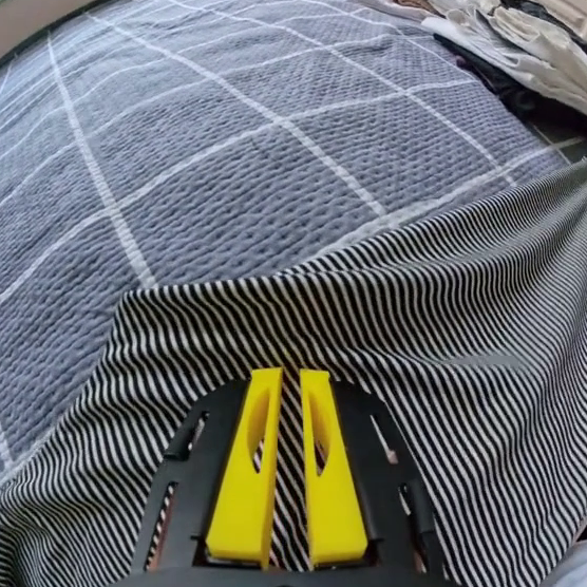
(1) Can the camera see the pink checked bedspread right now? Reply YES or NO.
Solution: NO.
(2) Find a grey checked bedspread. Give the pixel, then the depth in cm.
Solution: (201, 132), 30.1 centimetres
